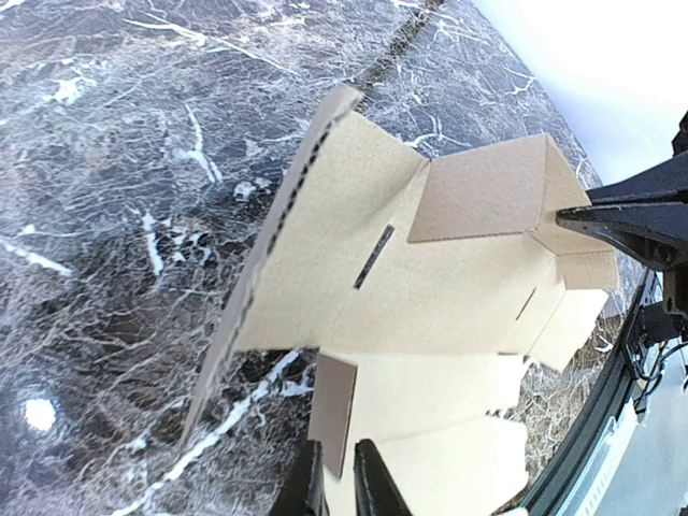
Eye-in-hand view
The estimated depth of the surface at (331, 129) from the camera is 10.6 cm.
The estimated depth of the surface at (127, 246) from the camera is 19.3 cm.
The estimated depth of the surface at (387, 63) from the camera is 35.7 cm.
